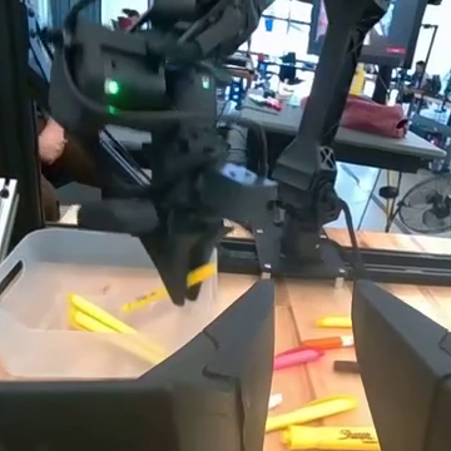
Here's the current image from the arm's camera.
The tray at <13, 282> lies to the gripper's left.
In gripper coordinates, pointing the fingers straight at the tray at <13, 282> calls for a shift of 27.0 cm left and 13.2 cm down.
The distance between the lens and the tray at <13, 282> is 39.3 cm.
